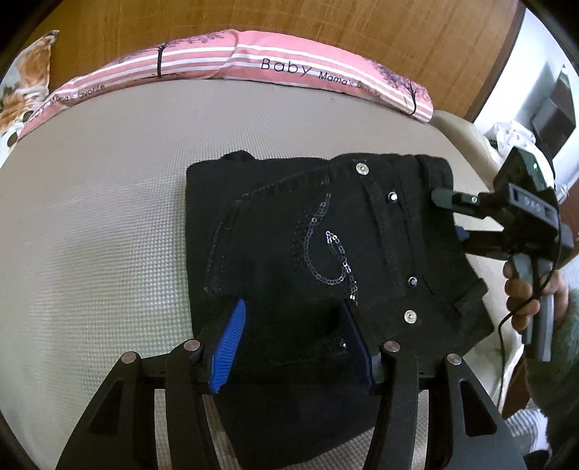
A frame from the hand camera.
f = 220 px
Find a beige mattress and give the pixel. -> (108,217)
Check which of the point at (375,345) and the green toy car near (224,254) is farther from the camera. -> Not in frame
